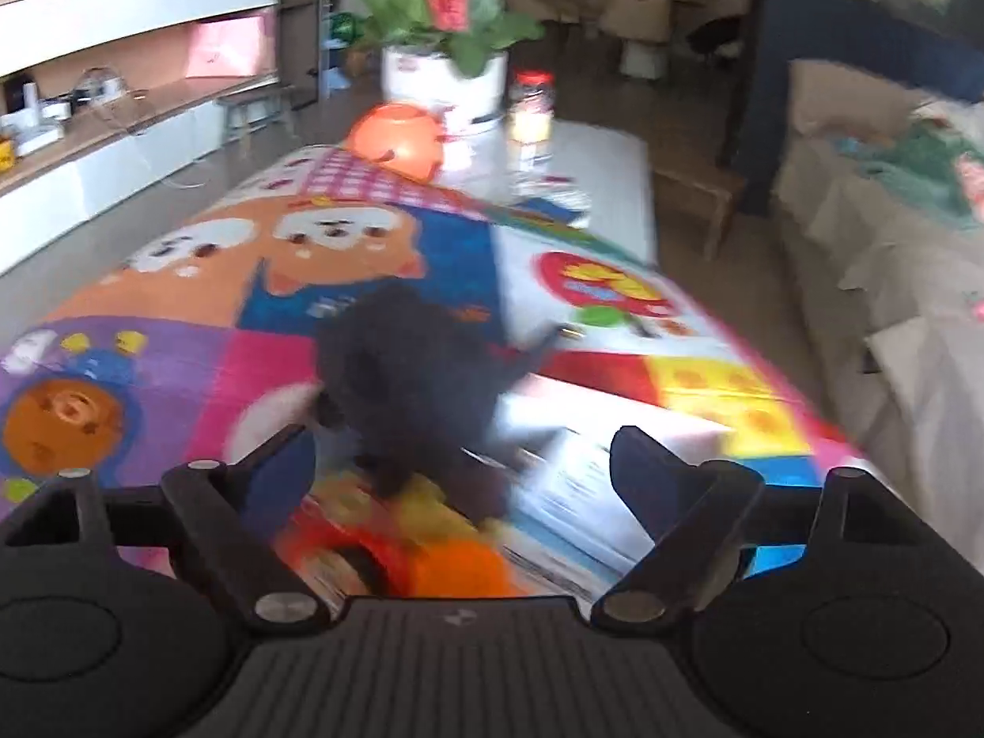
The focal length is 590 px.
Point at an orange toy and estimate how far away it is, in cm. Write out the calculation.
Position in the image: (397, 136)
Edge pixels: (359, 119), (442, 155)
Span in pixels = sqrt((442 - 359)^2 + (155 - 119)^2) = 90 px
True span ≈ 13.7 cm
Distance = focal length * true span / span in pixels = 590 * 13.7 / 90 = 89.8 cm
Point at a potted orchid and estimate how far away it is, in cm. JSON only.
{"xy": [441, 25], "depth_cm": 109.5}
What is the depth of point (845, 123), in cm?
145.0
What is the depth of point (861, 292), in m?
0.963
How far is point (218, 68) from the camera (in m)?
2.177
